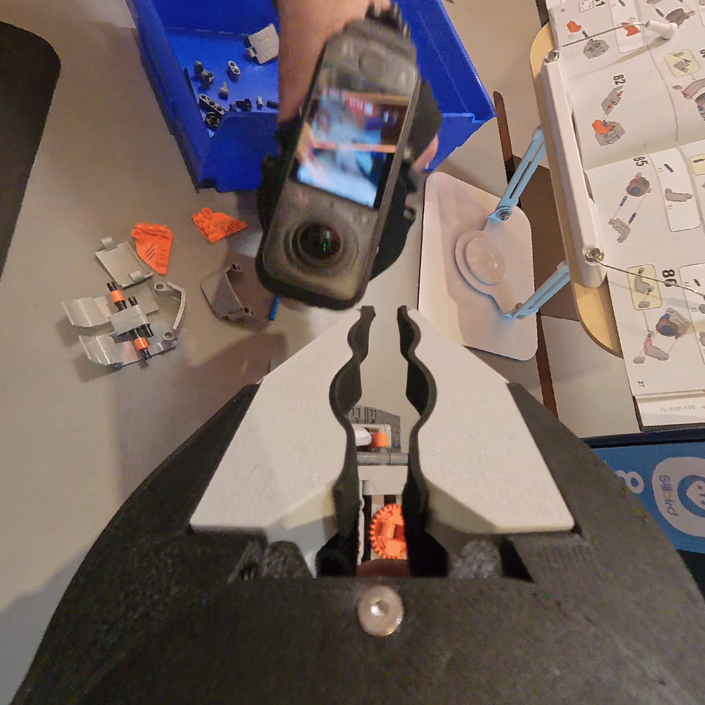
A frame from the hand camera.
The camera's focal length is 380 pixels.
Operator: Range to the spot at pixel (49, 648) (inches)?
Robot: Around 2.1 inches.
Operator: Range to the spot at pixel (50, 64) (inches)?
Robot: Around 12.9 inches.
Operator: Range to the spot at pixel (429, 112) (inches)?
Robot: Around 8.3 inches.
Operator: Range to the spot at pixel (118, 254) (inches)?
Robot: Around 12.4 inches.
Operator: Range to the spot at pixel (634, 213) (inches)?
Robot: Around 10.1 inches.
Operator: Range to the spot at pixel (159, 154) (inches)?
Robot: Around 13.9 inches.
